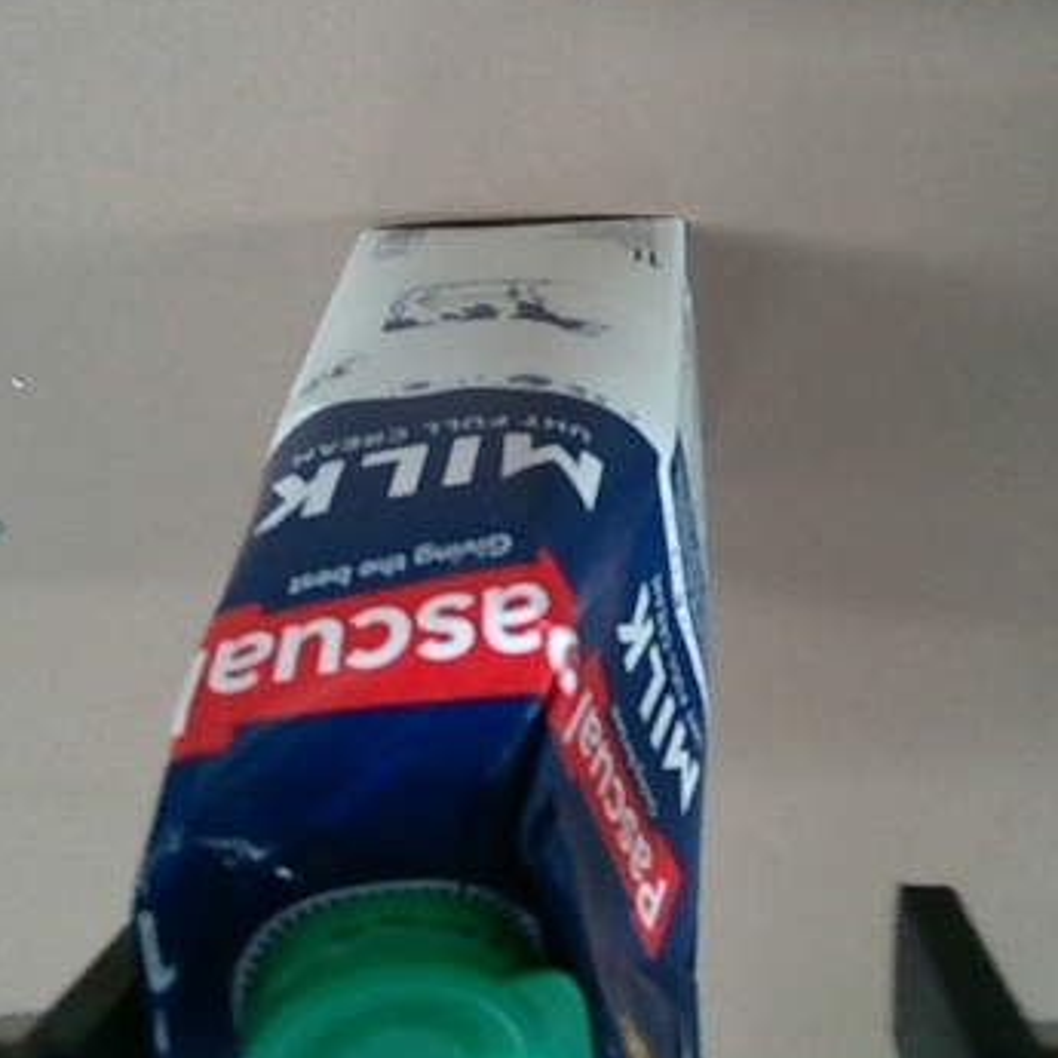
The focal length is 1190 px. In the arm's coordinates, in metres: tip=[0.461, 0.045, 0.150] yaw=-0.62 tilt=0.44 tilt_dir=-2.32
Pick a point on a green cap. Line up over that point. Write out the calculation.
Green cap: at (397, 1044)
Where the gripper would land: (628, 440)
Error right in the picture ≈ -0.010 m
Error up in the picture ≈ 0.037 m (measured parallel to the ground, though from here the point appears below the landing spot)
Picture right, in the arm's axes = (cos(yaw), sin(yaw)) = (cos(-0.62), sin(-0.62)) = (0.814, -0.581)
Picture up, in the arm's axes = (-sin(yaw), cos(yaw)) = (0.581, 0.814)
Move = error right × picture right + error up × picture up = -0.010 × (0.814, -0.581) + 0.037 × (0.581, 0.814) = (0.013, 0.036) m
New position = tip + move = (0.461, 0.045) + (0.013, 0.036) = (0.474, 0.081) m
Length of the move = √(0.013² + 0.036²) = 0.038 m
Lined up before the move (within 0.02 m)? 0.038 ≥ 0.02, so no
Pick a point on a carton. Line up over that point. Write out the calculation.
Carton: at (455, 617)
Where the gripper would land: (628, 440)
Error right in the picture ≈ -0.007 m
Error up in the picture ≈ 0.064 m (measured parallel to the ground, though from here the point appears below the landing spot)
Picture right, in the arm's axes = (cos(yaw), sin(yaw)) = (cos(-0.62), sin(-0.62)) = (0.814, -0.581)
Picture up, in the arm's axes = (-sin(yaw), cos(yaw)) = (0.581, 0.814)
Move = error right × picture right + error up × picture up = -0.007 × (0.814, -0.581) + 0.064 × (0.581, 0.814) = (0.031, 0.056) m
New position = tip + move = (0.461, 0.045) + (0.031, 0.056) = (0.492, 0.101) m
Length of the move = √(0.031² + 0.056²) = 0.064 m
Lined up before the move (within 0.02 m)? 0.064 ≥ 0.02, so no
